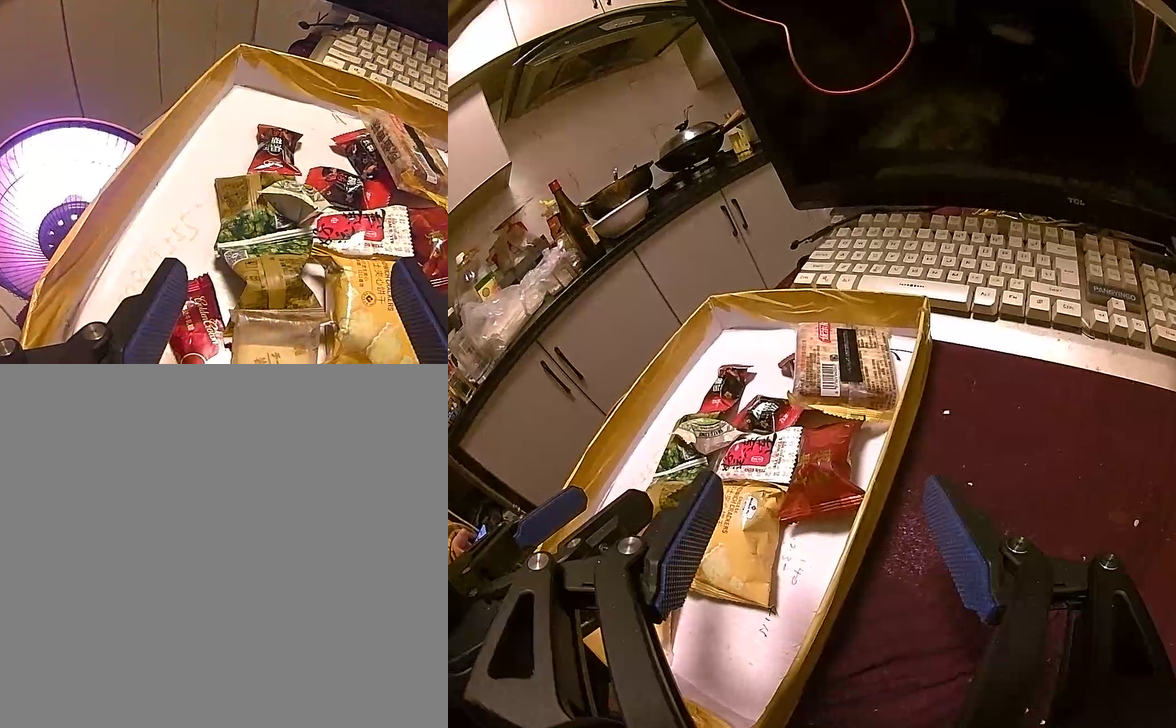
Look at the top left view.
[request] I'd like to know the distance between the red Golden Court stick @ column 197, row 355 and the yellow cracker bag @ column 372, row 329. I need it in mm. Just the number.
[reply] 86
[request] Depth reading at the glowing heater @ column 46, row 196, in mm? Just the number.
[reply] 538
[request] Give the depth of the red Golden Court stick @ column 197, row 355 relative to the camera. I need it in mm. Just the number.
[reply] 149
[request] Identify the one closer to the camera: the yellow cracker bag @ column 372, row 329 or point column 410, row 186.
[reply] yellow cracker bag @ column 372, row 329
